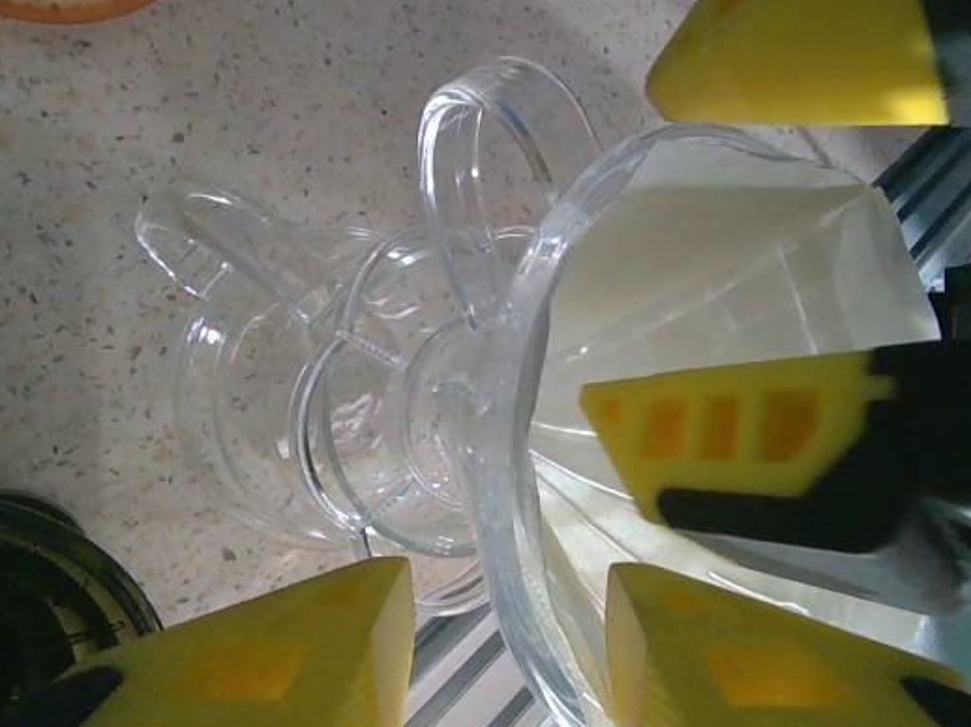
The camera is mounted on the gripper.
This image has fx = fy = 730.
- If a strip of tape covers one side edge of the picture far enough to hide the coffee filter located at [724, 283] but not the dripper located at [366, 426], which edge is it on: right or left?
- Right.
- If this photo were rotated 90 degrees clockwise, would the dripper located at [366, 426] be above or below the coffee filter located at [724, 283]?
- Above.
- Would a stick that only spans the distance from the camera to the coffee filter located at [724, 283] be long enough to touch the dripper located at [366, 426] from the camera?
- No.
